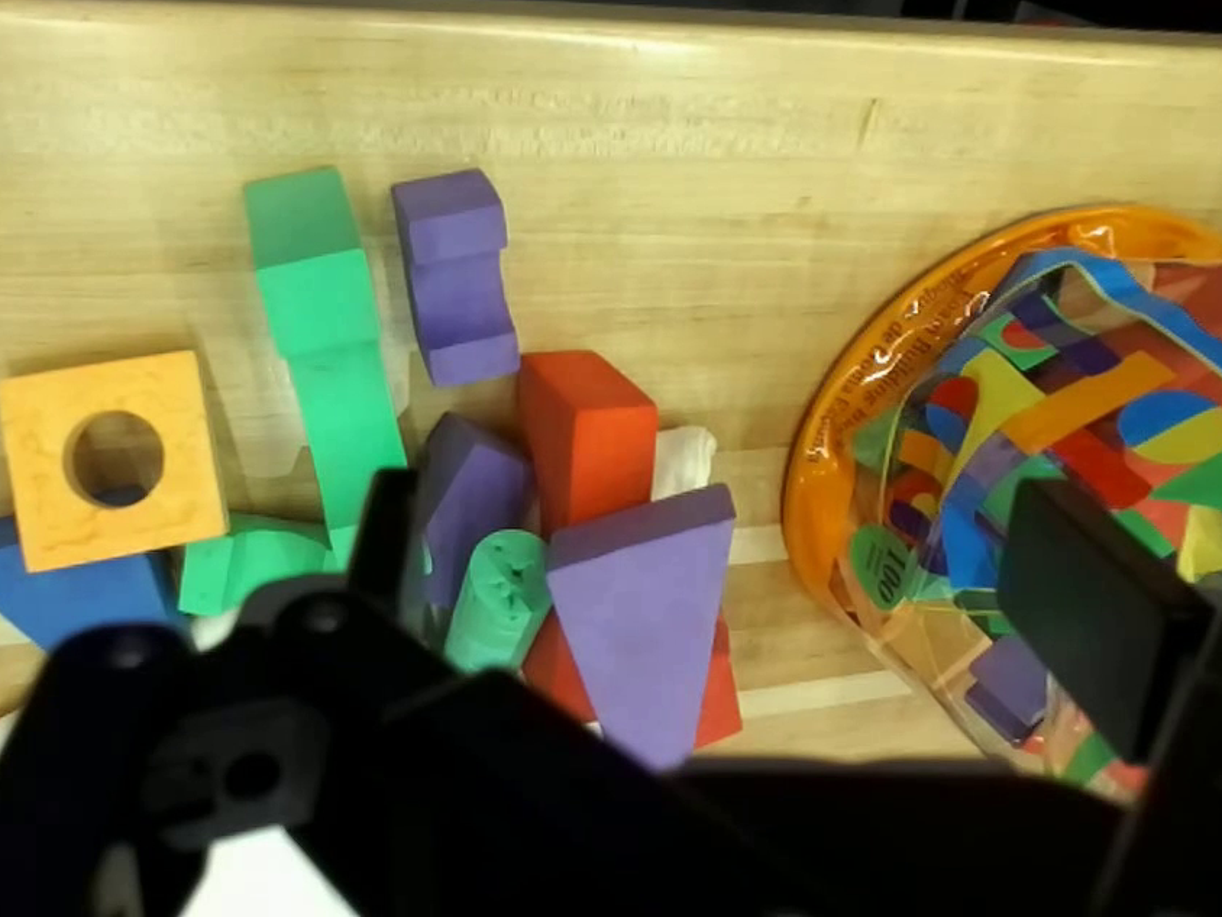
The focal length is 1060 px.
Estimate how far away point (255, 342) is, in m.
0.44
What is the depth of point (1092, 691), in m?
0.14
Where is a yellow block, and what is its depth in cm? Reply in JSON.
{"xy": [76, 530], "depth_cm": 40.3}
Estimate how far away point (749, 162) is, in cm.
46.0
